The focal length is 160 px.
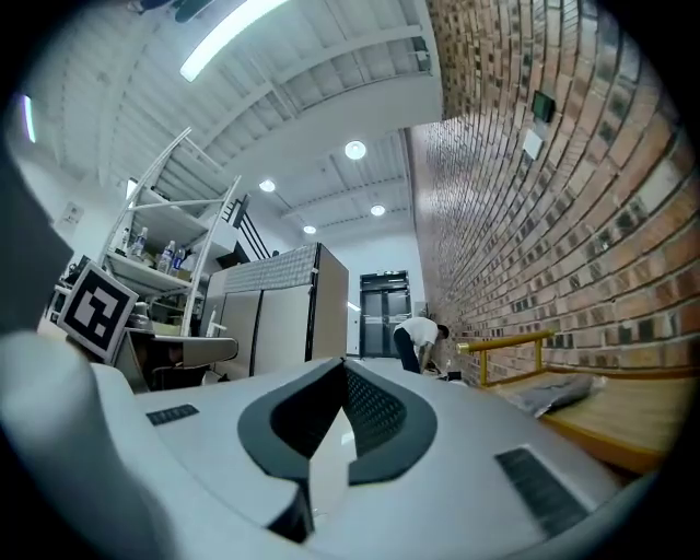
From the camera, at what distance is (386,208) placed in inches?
230.46

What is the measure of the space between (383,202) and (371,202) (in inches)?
17.25

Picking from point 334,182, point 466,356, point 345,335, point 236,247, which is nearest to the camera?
point 466,356

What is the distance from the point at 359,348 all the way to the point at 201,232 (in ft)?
16.716

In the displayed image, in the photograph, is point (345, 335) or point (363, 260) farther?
point (363, 260)

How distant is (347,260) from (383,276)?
140.8cm

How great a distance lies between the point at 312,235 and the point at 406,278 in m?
3.987

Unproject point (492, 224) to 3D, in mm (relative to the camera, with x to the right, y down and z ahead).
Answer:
(890, -324, 783)

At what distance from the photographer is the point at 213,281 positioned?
2621 millimetres

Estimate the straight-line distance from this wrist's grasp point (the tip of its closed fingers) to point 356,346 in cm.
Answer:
548.0

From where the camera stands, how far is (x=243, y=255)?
144.41 inches

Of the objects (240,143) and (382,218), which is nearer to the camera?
(240,143)

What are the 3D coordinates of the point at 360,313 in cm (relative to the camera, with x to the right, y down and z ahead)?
(48.1, 118.4, 545.0)

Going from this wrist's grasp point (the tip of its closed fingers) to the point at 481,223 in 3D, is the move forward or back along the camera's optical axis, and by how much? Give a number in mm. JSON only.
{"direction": "forward", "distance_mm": 820}

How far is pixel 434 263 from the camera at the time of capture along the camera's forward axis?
9.394 feet

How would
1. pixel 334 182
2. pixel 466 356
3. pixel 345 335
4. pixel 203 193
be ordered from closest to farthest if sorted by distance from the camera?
1. pixel 203 193
2. pixel 466 356
3. pixel 345 335
4. pixel 334 182

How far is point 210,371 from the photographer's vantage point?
182.9 centimetres

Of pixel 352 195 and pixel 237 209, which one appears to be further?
pixel 352 195

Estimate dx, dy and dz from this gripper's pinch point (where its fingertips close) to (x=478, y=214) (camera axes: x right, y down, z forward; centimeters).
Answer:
(94.6, -50.1, 83.9)

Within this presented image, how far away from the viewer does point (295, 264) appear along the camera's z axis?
5.965ft

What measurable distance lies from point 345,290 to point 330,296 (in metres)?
0.389

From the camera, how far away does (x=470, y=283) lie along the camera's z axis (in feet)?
4.187

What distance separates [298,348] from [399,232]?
536.5 centimetres

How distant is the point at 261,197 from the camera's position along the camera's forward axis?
15.625ft

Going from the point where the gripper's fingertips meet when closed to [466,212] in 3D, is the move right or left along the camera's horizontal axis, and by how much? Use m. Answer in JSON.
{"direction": "right", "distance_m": 1.013}

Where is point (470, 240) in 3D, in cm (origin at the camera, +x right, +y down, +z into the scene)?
(103.1, -31.5, 115.9)

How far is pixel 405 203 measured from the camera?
5.470 meters
